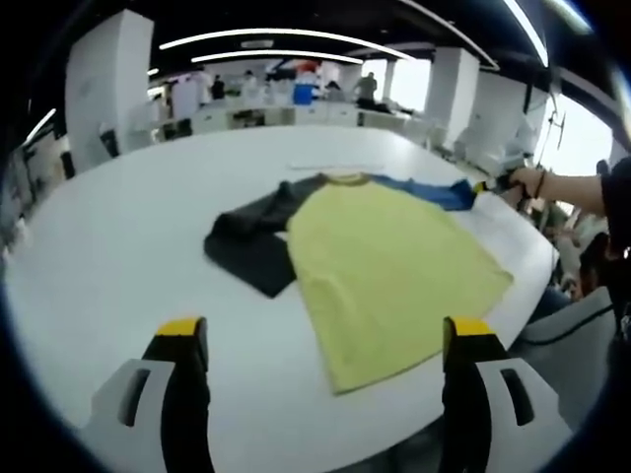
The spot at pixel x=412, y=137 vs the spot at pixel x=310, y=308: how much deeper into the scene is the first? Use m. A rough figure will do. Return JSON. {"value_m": 2.16}
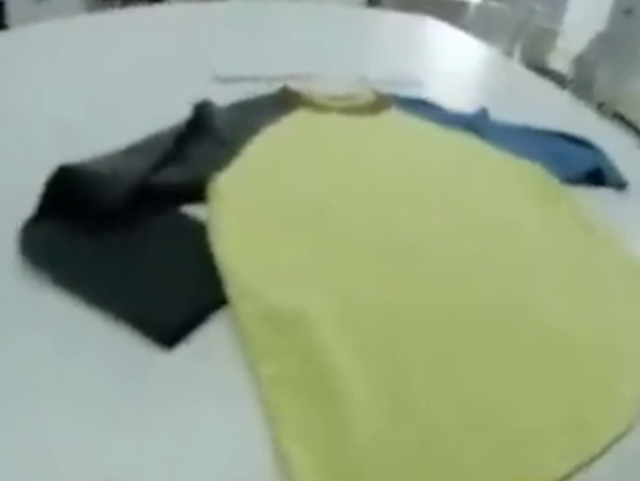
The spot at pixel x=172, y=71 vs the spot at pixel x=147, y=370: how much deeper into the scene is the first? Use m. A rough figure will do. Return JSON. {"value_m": 0.32}
